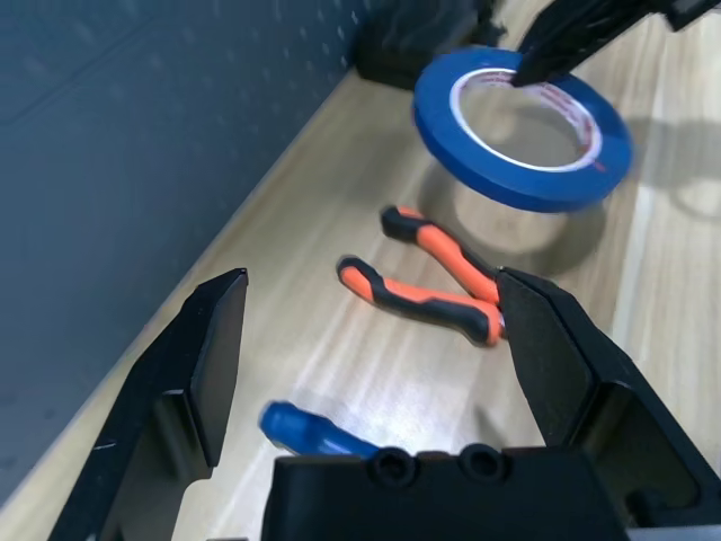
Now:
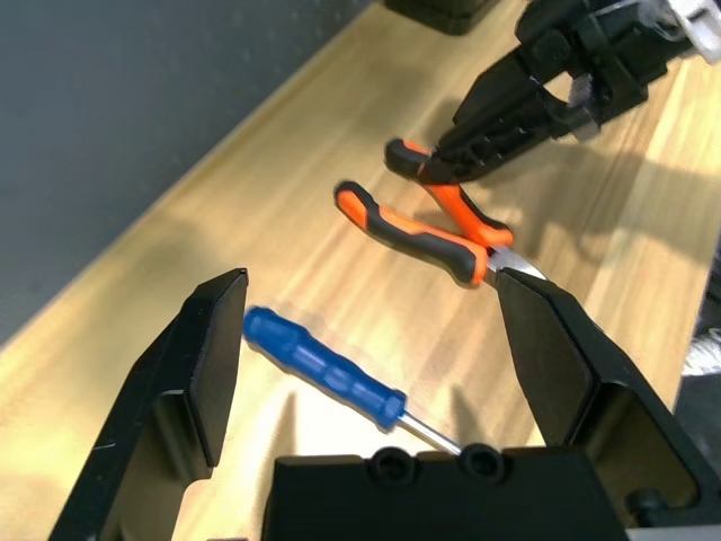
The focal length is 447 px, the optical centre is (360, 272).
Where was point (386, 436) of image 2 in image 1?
hidden
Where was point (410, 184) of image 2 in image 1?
[411, 249]
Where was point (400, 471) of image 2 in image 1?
on the gripper
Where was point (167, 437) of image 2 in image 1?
on the gripper
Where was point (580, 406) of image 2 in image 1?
on the gripper
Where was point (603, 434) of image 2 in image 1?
on the gripper
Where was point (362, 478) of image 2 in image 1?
on the gripper
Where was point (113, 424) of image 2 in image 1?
on the gripper
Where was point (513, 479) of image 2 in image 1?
on the gripper
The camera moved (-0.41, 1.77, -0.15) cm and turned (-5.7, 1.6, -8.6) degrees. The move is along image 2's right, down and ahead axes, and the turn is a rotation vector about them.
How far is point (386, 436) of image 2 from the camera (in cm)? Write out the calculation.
Same point in image 1: hidden, so can't triangulate
Depth by eye ≈ 22.2 cm
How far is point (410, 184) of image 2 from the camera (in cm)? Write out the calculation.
Same point in image 1: (411, 249)
Lens distortion: small
Corrected for the turn = (411, 249) rotated by (5.7, -1.6, 8.6) degrees = (405, 211)
Shift in y = 211 - 184 = 27 px
Pixels from centre = 211 - 272 = -61 px
Depth = (focal length × move down - pixels from centre × move ahead) / shift = (447 × 1.77 - (-61) × (-0.15)) / 27 = (791.19 - 9.15) / 27 = 782.04 / 27 = 29.0 cm
